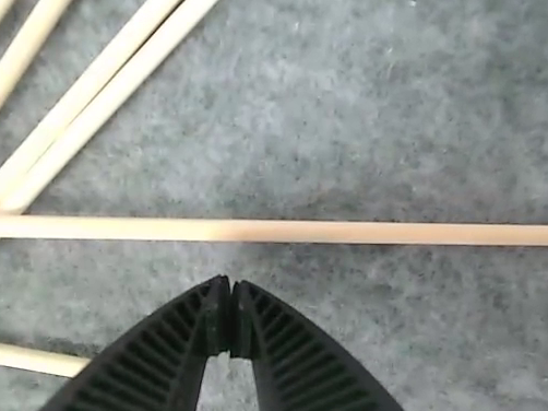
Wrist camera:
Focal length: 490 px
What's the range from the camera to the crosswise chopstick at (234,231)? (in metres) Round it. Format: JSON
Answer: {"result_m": 0.13}
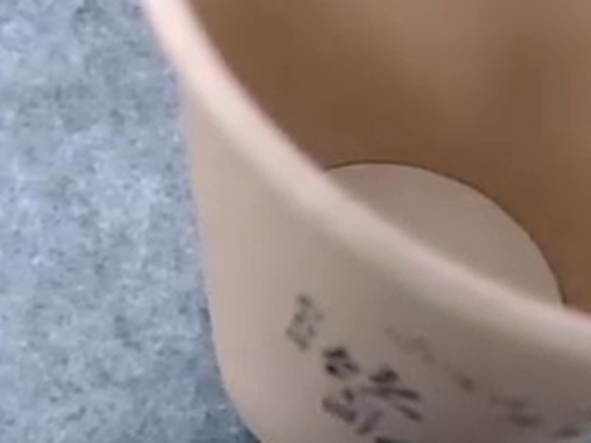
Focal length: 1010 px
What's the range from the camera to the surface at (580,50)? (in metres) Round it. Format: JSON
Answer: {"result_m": 0.12}
